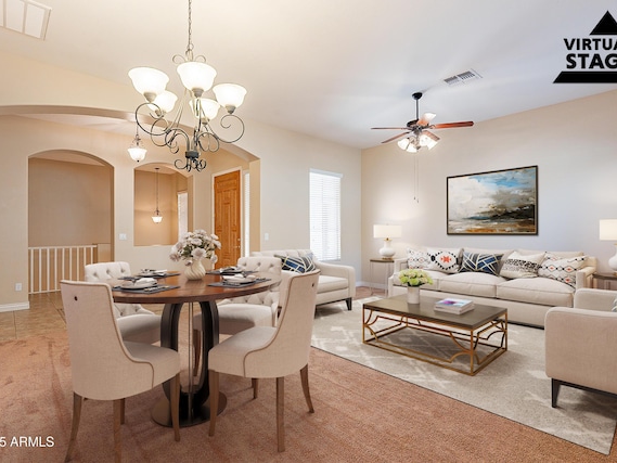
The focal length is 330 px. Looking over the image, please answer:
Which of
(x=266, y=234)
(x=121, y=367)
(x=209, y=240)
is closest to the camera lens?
(x=121, y=367)

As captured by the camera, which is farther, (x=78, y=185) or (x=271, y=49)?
(x=78, y=185)

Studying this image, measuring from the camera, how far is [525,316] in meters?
3.91

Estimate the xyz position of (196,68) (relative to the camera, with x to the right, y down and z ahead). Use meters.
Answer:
(-0.73, -1.07, 2.24)

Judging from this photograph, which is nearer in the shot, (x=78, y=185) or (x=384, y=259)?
(x=384, y=259)

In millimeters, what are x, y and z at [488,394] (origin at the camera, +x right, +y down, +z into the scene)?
(1291, 1164, 2333)

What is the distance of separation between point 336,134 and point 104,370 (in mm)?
5272

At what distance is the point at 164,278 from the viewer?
2.65 meters

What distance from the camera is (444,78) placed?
12.4 feet

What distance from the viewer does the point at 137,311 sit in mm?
3185

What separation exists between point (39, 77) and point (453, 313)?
15.3 feet

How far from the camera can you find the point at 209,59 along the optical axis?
343cm

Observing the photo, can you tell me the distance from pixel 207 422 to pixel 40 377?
5.51 ft

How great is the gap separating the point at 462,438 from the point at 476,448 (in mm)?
98

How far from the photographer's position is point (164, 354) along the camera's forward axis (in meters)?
1.89

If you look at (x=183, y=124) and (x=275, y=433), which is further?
(x=183, y=124)

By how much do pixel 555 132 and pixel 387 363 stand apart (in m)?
4.11

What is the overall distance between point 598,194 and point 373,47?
141 inches

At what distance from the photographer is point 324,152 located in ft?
21.1

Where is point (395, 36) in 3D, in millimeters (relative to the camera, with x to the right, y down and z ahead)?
(789, -1768, 2989)

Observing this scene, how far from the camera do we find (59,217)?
7.95 metres

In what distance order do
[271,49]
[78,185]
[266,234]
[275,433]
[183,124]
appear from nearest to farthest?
[275,433]
[271,49]
[183,124]
[266,234]
[78,185]

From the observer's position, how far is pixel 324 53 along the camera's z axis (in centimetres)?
330
